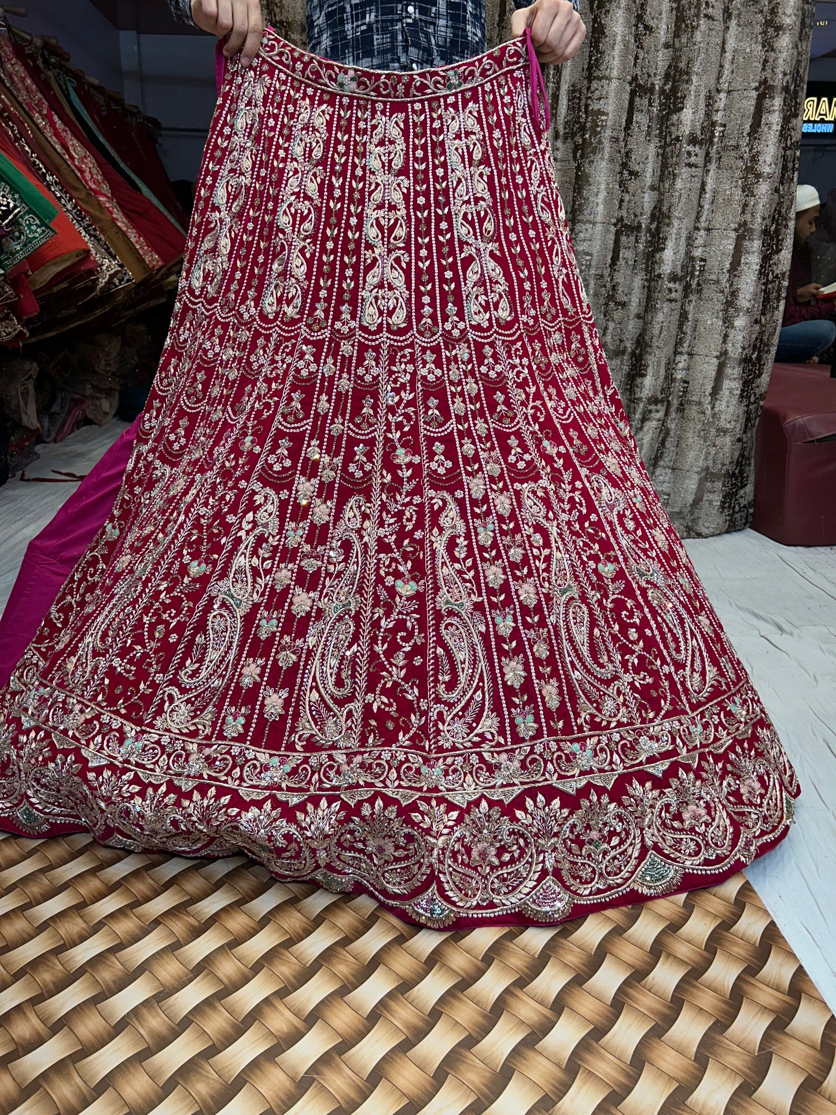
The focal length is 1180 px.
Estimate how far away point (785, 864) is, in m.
1.77
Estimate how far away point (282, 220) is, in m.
1.79
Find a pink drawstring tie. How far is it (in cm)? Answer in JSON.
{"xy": [536, 86], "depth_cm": 182.6}
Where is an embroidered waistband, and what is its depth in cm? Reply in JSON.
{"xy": [391, 78], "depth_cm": 174.8}
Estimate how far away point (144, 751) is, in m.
1.69
